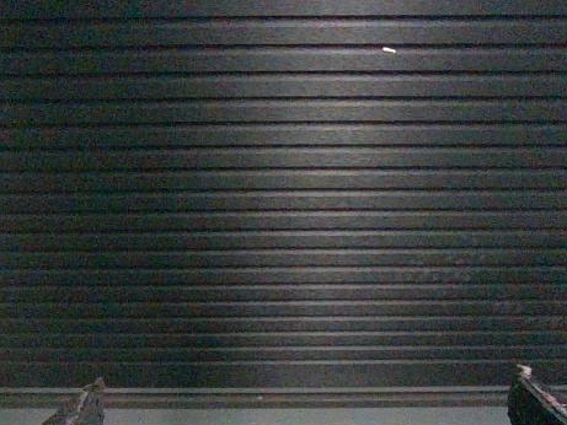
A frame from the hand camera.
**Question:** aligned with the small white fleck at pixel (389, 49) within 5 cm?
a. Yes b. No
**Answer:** b.

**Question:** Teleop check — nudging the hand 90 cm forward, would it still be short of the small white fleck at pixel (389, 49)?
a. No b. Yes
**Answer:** a.

